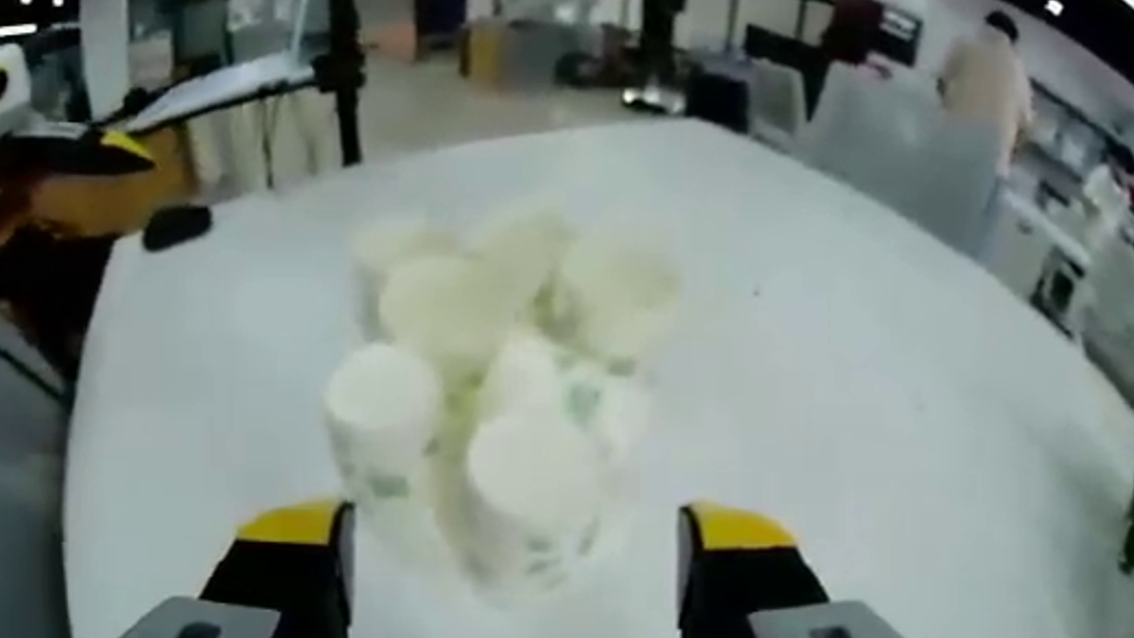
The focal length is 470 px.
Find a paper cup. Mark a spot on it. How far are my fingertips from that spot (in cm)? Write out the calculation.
Where the fingertips would meet: at (549, 494), depth ≈ 12.8 cm
Paper cup: at (615, 291), depth ≈ 25.3 cm
Ahead = object depth - fingertip depth = 25.3 - 12.8 = 12.5 cm
Right of the fingertips ≈ 4.6 cm
Down from the fingertips ≈ -6.3 cm
Distance = √(ahead² + right² + down²) = √(12.5² + 4.6² + (-6.3)²) = 14.7 cm
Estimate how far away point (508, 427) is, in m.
0.170
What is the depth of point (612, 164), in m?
0.671
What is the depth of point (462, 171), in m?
0.615
